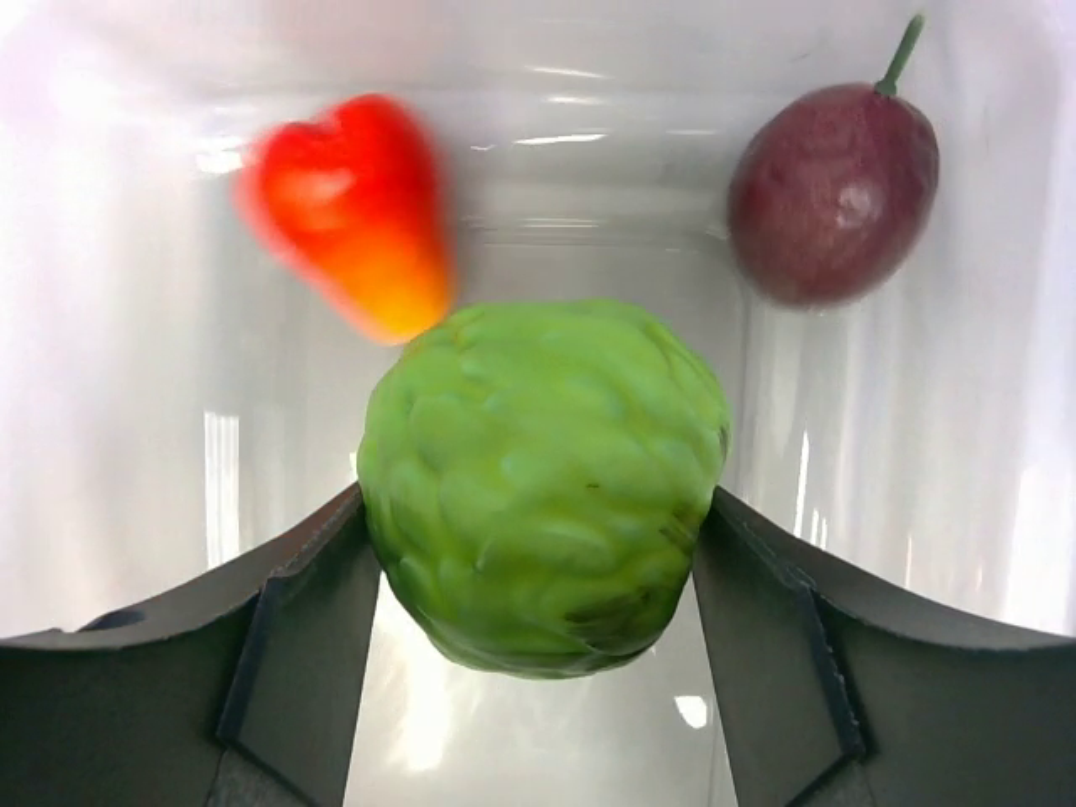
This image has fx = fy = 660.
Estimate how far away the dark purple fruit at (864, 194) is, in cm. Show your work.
Real span ≈ 5.5 cm
Opposite edges: (799, 99), (907, 256)
Apparent span = √((907 - 799)² + (256 - 99)²) = 191 px
Depth = focal length · real span / apparent span = 660 · 5.5 / 191 = 19.0 cm
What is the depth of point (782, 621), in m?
0.091
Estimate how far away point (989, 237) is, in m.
0.228
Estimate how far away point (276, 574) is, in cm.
9.1
